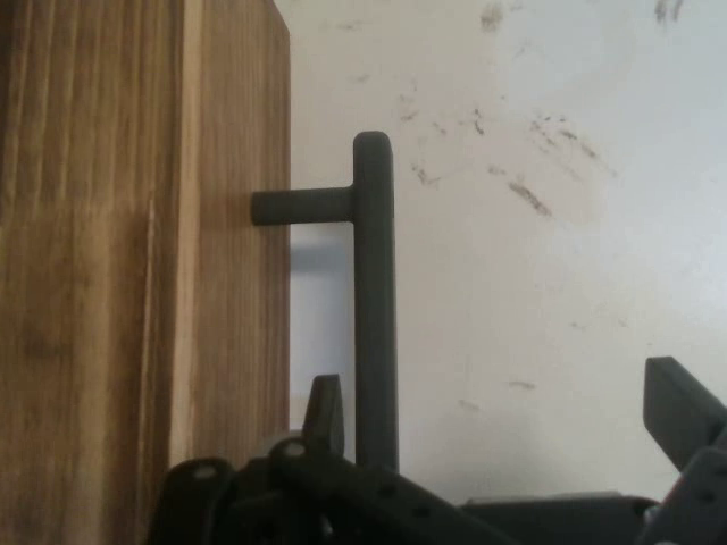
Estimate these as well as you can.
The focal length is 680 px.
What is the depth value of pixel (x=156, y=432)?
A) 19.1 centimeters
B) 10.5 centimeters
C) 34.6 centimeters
A
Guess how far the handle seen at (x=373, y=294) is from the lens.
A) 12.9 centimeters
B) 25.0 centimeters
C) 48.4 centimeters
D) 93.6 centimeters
B
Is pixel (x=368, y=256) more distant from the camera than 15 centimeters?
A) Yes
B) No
A
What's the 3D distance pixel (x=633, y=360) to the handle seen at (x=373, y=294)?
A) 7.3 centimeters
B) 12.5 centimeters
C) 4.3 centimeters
B
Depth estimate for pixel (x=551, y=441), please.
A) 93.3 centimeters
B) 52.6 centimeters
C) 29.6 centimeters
C
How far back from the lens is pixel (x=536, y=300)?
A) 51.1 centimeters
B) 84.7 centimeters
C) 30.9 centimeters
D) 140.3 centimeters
C
